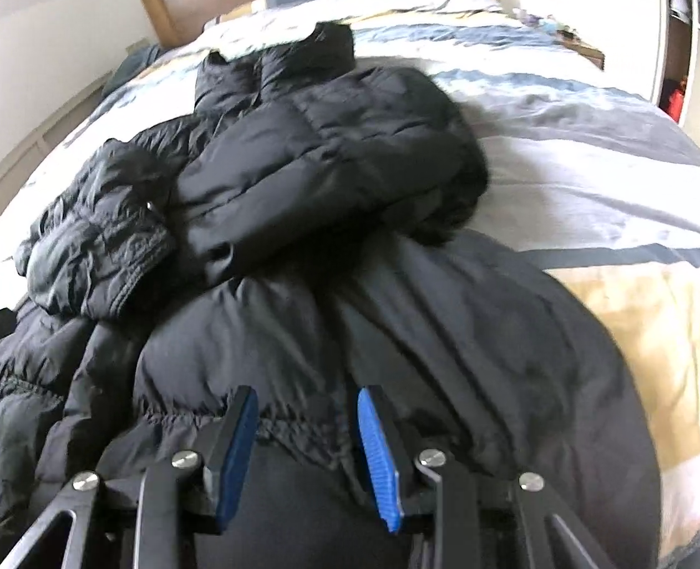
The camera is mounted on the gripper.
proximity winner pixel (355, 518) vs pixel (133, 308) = pixel (355, 518)
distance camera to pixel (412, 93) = 9.8 in
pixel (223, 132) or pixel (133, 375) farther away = pixel (223, 132)
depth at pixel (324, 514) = 4.1 in
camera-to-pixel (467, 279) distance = 7.0 in
